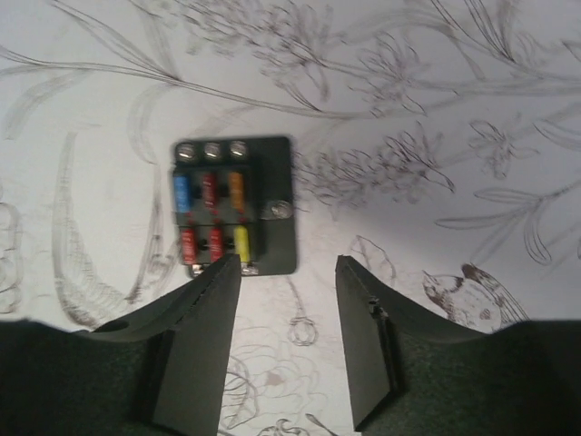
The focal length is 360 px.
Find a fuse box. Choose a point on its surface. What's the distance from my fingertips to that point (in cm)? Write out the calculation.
Where the fingertips would meet: pixel (279, 263), depth ≈ 14.9 cm
Fuse box: pixel (231, 182), depth ≈ 19.4 cm
Forward = object depth − fingertip depth = 19.4 − 14.9 = 4.5 cm
Right of the fingertips ≈ -2.8 cm
Down from the fingertips ≈ -3.9 cm
Total distance = √(forward² + right² + down²) = √(4.5² + (-2.8)² + (-3.9)²) = 6.6 cm
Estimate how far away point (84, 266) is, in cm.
23.1
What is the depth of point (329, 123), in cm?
21.1
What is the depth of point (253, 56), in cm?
20.3
